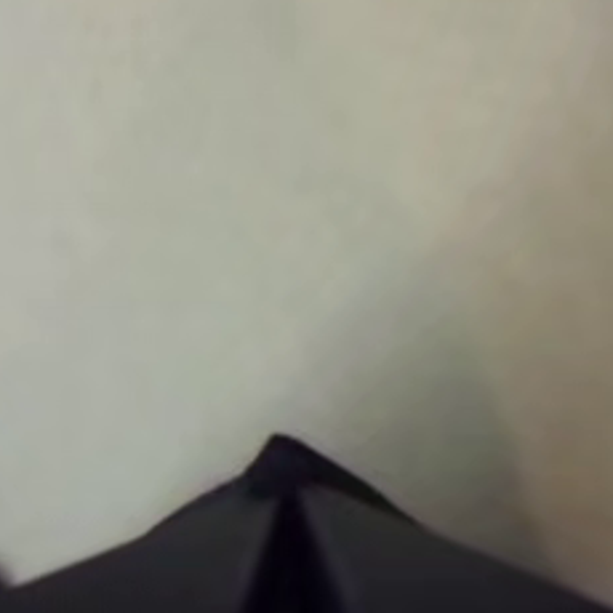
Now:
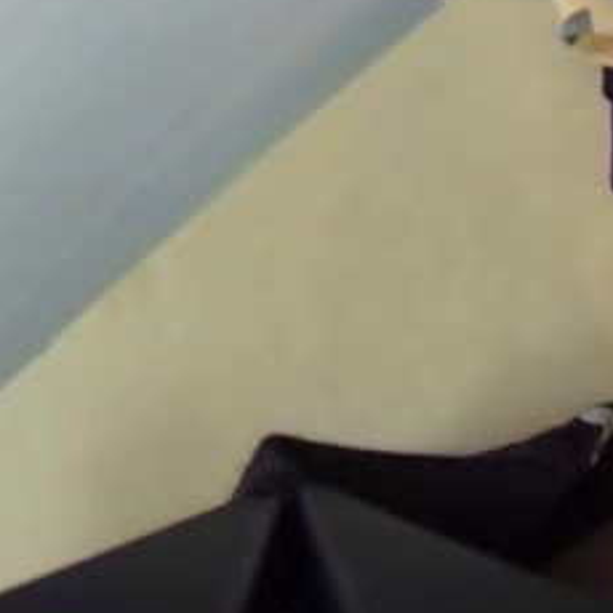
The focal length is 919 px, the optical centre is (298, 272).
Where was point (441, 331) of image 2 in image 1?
[213, 14]
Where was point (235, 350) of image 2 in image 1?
out of view
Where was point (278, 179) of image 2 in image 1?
out of view
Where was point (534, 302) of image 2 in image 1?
out of view
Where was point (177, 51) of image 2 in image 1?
out of view
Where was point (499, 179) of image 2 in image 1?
out of view
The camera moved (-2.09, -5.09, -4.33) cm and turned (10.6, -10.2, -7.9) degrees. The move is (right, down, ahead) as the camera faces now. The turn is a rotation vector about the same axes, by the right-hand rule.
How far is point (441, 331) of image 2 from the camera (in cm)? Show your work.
In image 1: (213, 14)
Lens distortion: too large to triangulate
Estimated depth ≈ 34.0 cm
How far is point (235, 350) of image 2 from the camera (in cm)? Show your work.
In image 1: out of view, so can't triangulate
Estimated depth ≈ 41.1 cm
